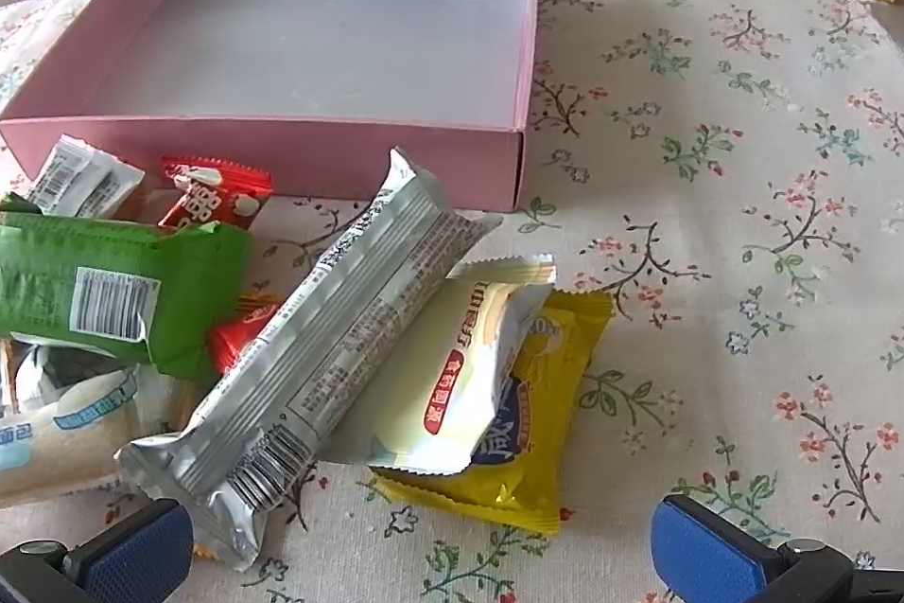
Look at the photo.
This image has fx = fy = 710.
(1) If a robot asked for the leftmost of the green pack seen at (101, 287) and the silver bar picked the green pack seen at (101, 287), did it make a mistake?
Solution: no
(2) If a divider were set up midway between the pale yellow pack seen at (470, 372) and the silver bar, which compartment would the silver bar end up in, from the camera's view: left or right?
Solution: left
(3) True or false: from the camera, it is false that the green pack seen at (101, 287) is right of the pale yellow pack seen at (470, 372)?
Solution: true
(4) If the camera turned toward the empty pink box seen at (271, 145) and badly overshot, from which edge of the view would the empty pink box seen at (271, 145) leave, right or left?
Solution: right
